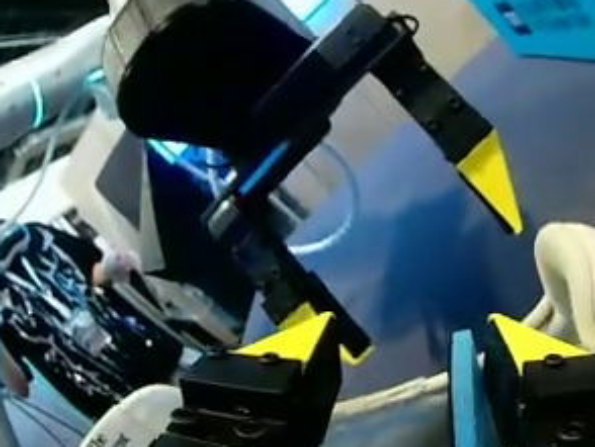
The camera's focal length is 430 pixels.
**Which lies at the greater depth: pixel <426, 221> or pixel <162, 231>?**
Pixel <162, 231> is further away.

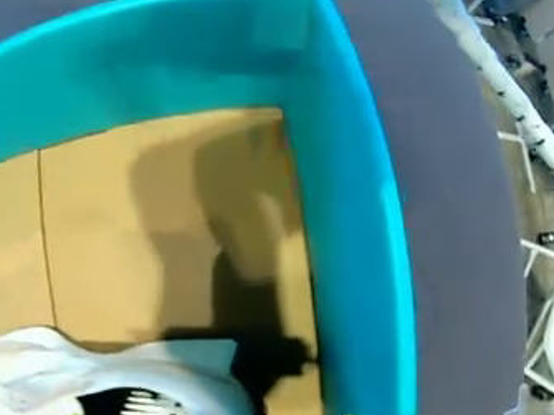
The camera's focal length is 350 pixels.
**Which lies at the greater depth: pixel <176, 338> or pixel <358, 222>?**
Pixel <176, 338> is further away.

